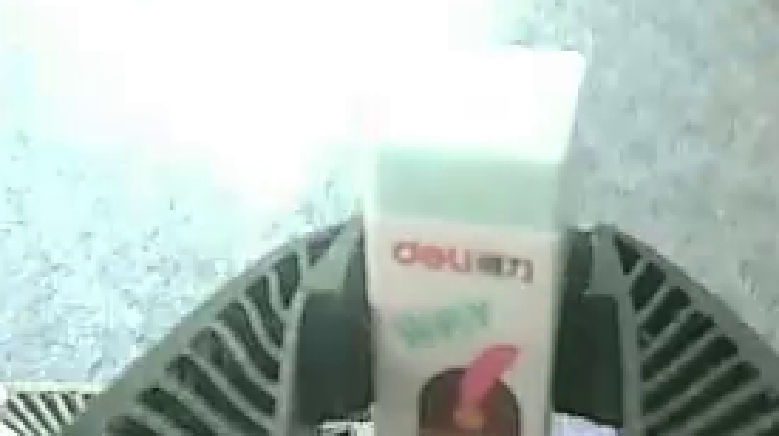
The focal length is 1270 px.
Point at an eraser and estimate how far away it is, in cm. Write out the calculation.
Position in the image: (465, 193)
Opposite edges: (375, 339), (553, 351)
Span in pixels = sqrt((553 - 375)**2 + (351 - 339)**2) = 178 px
Real span ~ 1.7 cm
Depth = focal length * real span / span in pixels = 1270 * 1.7 / 178 = 12.1 cm
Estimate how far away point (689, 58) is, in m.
0.471
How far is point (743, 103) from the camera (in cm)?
45.3
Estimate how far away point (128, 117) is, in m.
0.501
